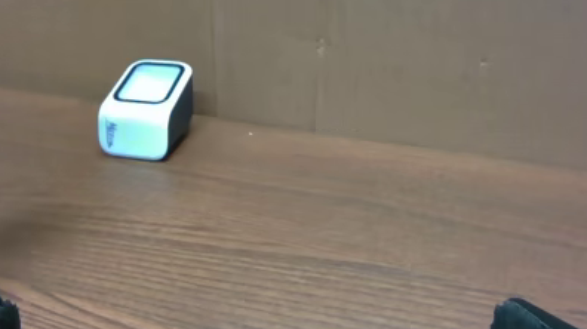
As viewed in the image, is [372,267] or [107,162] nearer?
[372,267]

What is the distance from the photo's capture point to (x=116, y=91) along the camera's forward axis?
57.2 centimetres

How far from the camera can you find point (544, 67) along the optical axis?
1.787 ft

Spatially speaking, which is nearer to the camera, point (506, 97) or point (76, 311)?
point (76, 311)

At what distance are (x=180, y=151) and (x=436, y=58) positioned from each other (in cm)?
32.8

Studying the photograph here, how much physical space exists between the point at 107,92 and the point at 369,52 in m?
0.423

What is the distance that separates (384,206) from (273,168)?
0.454 feet

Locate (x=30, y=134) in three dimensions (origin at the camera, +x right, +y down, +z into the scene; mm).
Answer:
(-354, -41, 623)

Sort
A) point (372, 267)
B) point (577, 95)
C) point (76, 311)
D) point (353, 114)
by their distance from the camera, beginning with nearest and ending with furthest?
point (76, 311), point (372, 267), point (577, 95), point (353, 114)

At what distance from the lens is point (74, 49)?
738 millimetres

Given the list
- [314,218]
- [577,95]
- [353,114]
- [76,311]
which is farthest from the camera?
[353,114]

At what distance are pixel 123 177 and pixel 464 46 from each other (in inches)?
16.35

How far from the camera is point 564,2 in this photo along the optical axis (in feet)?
1.681

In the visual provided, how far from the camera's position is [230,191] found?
506mm

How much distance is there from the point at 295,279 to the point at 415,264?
103 millimetres

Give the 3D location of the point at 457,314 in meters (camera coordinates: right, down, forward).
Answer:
(0.118, 0.109, 0.361)

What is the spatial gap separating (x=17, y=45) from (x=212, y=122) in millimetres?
396

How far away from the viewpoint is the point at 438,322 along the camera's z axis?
35.4 centimetres

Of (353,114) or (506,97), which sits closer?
(506,97)

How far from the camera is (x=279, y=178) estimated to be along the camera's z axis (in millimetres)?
536

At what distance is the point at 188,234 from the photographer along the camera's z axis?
17.11 inches

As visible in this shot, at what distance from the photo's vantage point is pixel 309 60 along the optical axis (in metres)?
0.621

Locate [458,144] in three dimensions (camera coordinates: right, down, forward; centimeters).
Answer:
(20.5, -2.5, 61.1)
